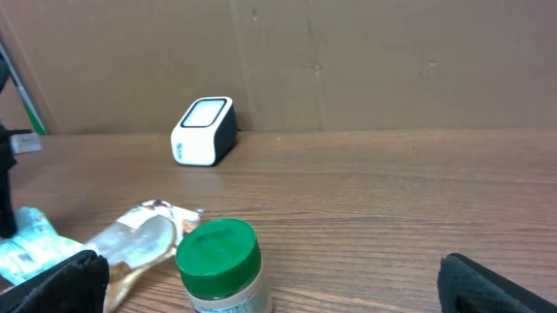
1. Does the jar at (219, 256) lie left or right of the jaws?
left
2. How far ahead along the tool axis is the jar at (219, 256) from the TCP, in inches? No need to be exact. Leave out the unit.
5
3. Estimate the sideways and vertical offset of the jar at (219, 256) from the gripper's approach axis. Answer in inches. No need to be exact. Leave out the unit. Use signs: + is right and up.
[-2, -4]
